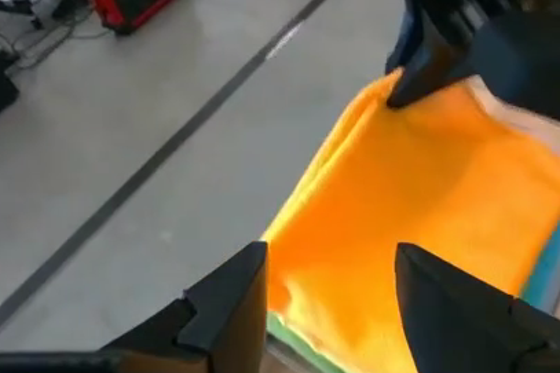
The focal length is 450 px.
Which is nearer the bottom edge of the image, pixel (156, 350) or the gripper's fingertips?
pixel (156, 350)
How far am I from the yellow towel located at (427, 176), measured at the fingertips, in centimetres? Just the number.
20.6
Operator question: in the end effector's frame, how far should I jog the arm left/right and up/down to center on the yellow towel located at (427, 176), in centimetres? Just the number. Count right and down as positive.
[8.0, 4.2]
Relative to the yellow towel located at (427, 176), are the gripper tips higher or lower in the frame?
lower
